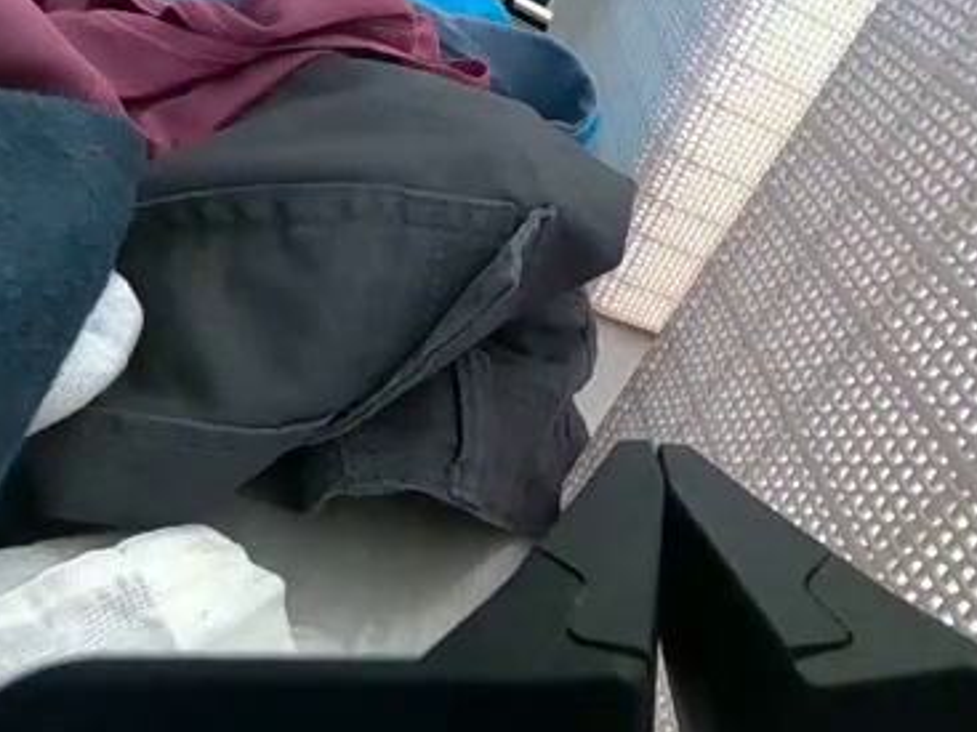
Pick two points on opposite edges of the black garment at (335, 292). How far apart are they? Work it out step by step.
Physical span ≈ 12.2 cm
Opposite edges: (294, 503), (380, 64)
Apparent span = √((380 - 294)² + (503 - 64)²) = 447 px
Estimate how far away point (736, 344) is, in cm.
23.2
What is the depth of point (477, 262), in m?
0.22
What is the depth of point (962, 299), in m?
0.16
